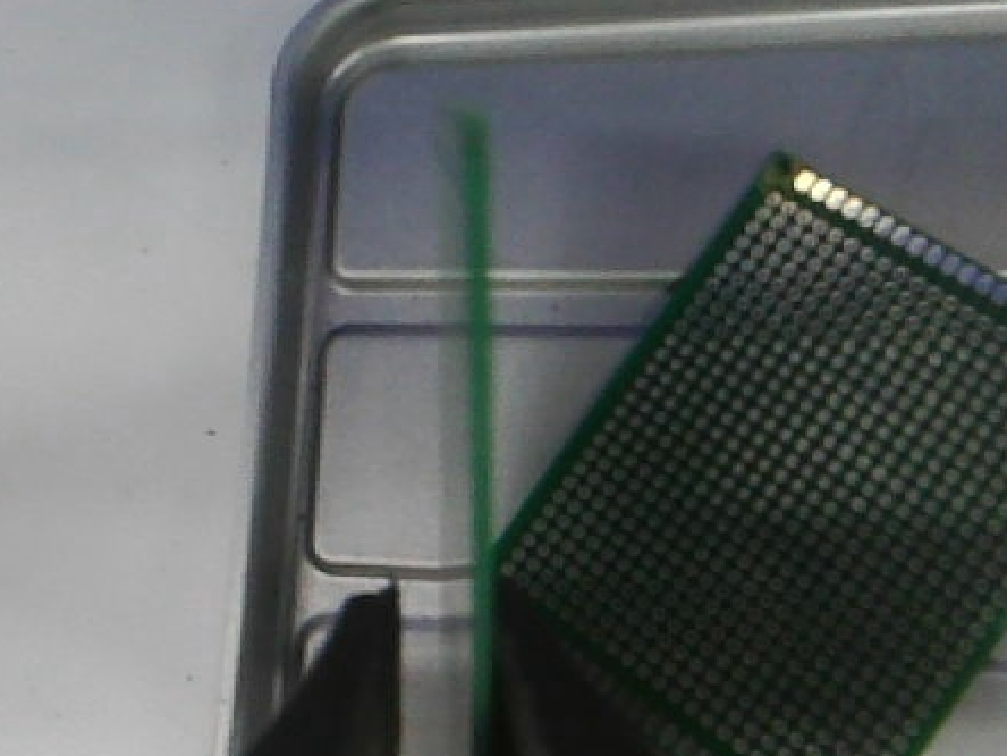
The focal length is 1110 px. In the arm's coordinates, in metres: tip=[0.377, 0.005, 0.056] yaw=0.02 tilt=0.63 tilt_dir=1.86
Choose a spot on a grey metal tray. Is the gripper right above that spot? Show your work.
Grey metal tray: at (967, 82)
Where the gripper would land: (502, 664)
Offset right in the picture: about 0.072 m
Offset up in the picture: about 0.081 m
Picture right, in the arm's axes = (cos(yaw), sin(yaw)) = (cos(0.02), sin(0.02)) = (1.000, 0.020)
Picture up, in the arm's axes = (-sin(yaw), cos(yaw)) = (-0.020, 1.000)
Move = offset right * picture right + offset up * picture up = 0.072 * (1.000, 0.020) + 0.081 * (-0.020, 1.000) = (0.070, 0.082) m
Target = tip + move = (0.377, 0.005) + (0.070, 0.082) = (0.447, 0.087) m
Distance to move = sqrt(0.070^2 + 0.082^2) = 0.108 m
Lined up (within 0.02 m)? 0.108 >= 0.02, so no
